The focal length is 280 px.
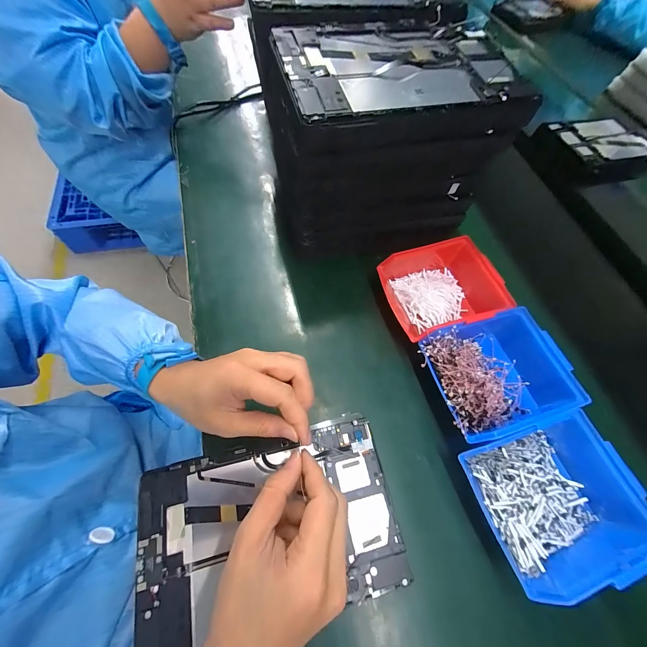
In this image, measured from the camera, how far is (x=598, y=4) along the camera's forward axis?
2.637 feet

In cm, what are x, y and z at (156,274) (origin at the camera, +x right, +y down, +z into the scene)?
(-83.6, -24.8, 140.5)

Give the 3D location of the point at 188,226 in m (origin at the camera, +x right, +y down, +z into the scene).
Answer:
(-0.214, -0.153, 0.445)

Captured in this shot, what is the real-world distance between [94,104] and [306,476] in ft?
2.086

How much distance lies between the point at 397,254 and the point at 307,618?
1.131 ft

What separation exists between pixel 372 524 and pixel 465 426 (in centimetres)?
13.6

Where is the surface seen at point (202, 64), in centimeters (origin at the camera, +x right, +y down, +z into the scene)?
(-28.6, -61.1, 66.0)

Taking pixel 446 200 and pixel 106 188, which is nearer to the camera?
pixel 446 200

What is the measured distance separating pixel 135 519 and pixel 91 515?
0.043 metres

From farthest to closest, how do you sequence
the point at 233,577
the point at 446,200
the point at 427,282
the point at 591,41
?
1. the point at 591,41
2. the point at 427,282
3. the point at 446,200
4. the point at 233,577

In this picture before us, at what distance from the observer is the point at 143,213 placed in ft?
2.342

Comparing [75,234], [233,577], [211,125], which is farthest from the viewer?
[75,234]

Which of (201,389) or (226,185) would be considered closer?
(201,389)

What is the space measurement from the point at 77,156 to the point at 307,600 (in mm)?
862

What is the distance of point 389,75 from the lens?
268mm

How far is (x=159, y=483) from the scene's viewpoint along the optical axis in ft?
0.914

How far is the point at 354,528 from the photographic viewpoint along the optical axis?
0.275 meters

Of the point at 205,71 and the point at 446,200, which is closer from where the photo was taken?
the point at 446,200

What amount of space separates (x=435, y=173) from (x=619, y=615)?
0.483m

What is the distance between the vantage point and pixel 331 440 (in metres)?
0.308

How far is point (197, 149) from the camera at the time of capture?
0.534m

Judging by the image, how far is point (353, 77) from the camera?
26.3 cm

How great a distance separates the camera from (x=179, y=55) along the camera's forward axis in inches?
18.10
